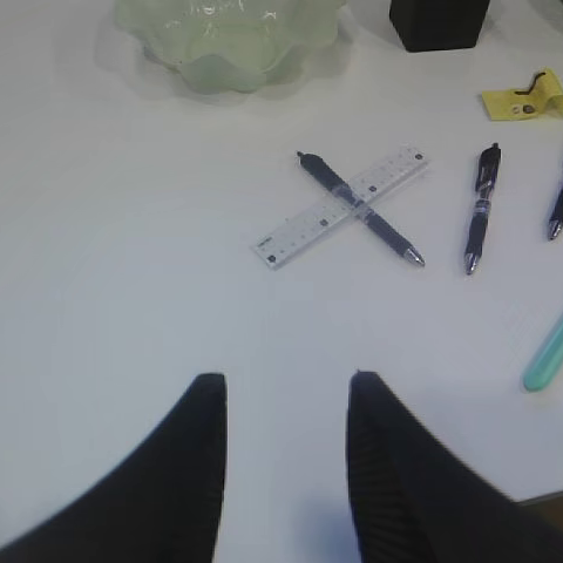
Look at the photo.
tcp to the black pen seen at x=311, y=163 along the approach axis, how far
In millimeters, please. 373 mm in the pointing direction.
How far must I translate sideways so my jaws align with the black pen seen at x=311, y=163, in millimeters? Roughly 24 mm to the right for the black pen seen at x=311, y=163.
